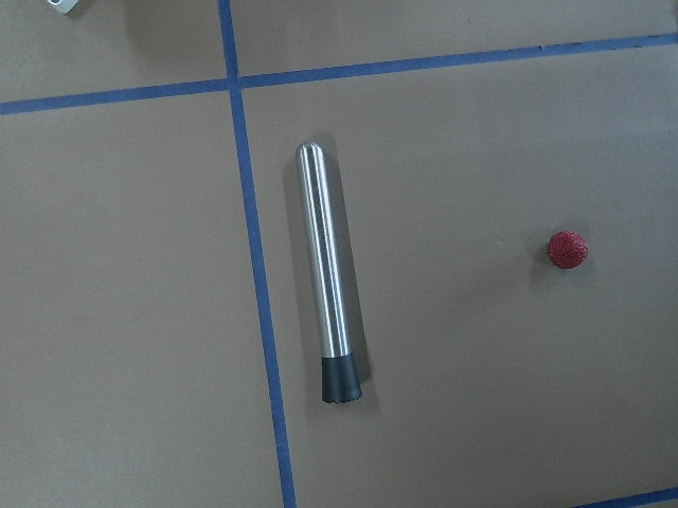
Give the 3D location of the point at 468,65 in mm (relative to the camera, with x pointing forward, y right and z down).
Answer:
(423, 111, -165)

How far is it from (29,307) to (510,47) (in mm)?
455

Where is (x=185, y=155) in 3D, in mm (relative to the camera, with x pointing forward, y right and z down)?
(404, -126, -84)

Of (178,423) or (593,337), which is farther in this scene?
(593,337)

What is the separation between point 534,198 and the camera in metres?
0.42

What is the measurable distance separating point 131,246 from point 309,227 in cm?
14.5

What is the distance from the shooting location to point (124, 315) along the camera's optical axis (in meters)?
0.40

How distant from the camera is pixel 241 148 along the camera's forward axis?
16.03 inches

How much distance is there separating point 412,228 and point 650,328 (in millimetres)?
227

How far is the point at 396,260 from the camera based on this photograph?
41.4 centimetres

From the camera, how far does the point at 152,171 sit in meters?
0.40

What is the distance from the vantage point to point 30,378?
39.0 centimetres

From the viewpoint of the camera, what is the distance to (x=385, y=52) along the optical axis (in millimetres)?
418

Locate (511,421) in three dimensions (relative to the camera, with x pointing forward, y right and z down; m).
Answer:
(0.417, 0.145, 0.140)

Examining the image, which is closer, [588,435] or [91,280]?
[91,280]

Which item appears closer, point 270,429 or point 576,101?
point 270,429

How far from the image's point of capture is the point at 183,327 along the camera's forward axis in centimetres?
40.0

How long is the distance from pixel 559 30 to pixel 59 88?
42.5 centimetres

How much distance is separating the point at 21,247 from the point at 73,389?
12.1 cm

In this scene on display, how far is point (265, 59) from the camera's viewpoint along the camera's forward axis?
41.1cm

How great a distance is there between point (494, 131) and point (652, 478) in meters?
0.33
